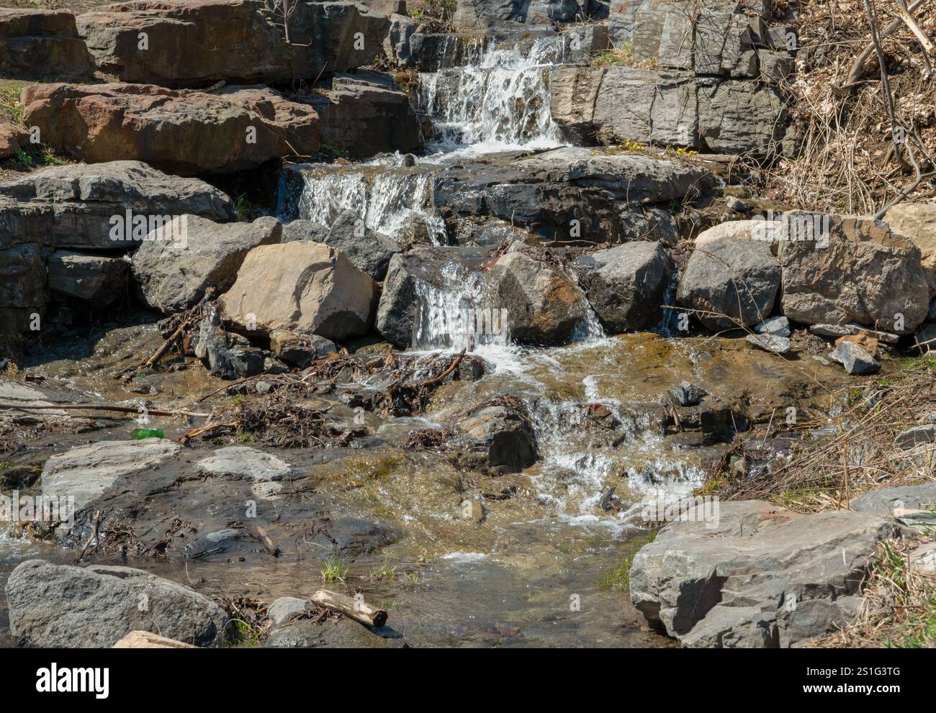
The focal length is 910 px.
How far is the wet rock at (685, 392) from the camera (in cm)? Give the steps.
Endpoints: (669, 394), (706, 394)
Physical size ~ 31.3 cm
Size in pixels = 706 - 669 = 37 px
Depth = focal length * physical size / size in pixels = 910 * 31.3 / 37 = 769.8 cm
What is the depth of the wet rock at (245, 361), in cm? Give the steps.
Endpoints: (229, 360), (265, 360)
Physical size ~ 33.3 cm
Size in pixels = 265 - 229 = 36 px
Depth = focal length * physical size / size in pixels = 910 * 33.3 / 36 = 841.7 cm
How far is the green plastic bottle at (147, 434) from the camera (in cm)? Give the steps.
Endpoints: (130, 434), (164, 434)
Physical size ~ 26.4 cm
Size in pixels = 164 - 130 = 34 px
Depth = focal length * physical size / size in pixels = 910 * 26.4 / 34 = 706.6 cm
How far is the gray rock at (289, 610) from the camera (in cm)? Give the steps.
Endpoints: (269, 625), (310, 603)
Physical size ~ 23.5 cm
Size in pixels = sqrt((310 - 269)**2 + (625 - 603)**2) = 47 px
Depth = focal length * physical size / size in pixels = 910 * 23.5 / 47 = 455.0 cm
